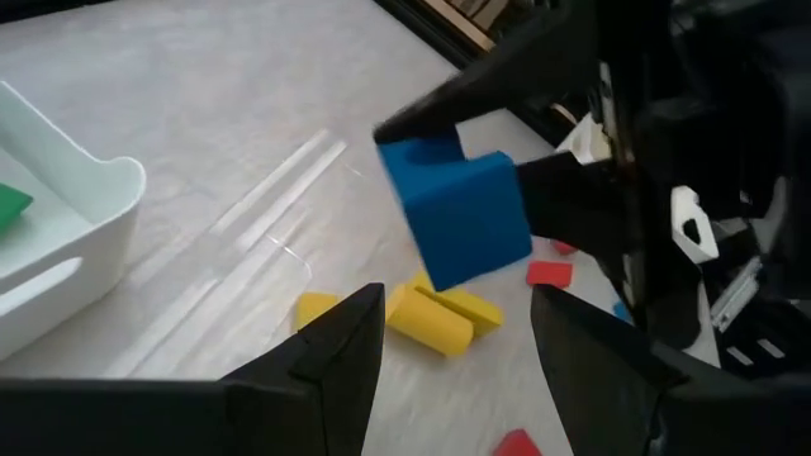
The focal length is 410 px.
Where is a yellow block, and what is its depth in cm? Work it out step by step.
Location: (418, 316)
Endpoints: (418, 341), (438, 303)
Size in pixels = √((438 - 418)² + (341 - 303)²) = 43 px
Real size ≈ 3.0 cm
Depth = focal length × real size / size in pixels = 410 × 3.0 / 43 = 28.6 cm
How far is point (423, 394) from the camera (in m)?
0.280
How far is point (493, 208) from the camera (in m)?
0.108
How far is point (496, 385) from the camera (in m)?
0.313
